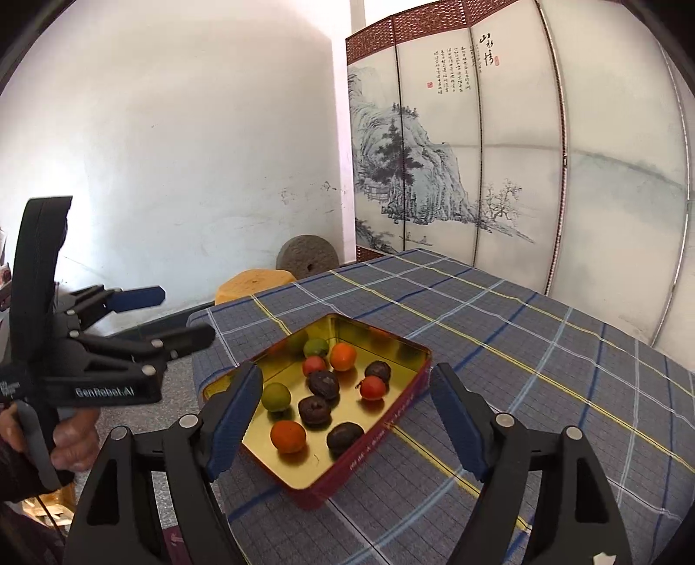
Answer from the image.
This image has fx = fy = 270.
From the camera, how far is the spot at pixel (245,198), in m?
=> 1.535 m
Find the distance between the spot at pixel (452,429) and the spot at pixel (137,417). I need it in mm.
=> 1419 mm
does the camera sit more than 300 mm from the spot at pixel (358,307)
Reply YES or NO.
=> YES
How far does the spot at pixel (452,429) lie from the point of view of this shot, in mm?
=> 85 mm
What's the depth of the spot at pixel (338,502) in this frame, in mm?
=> 192 mm
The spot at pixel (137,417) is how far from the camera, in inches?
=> 35.0 in
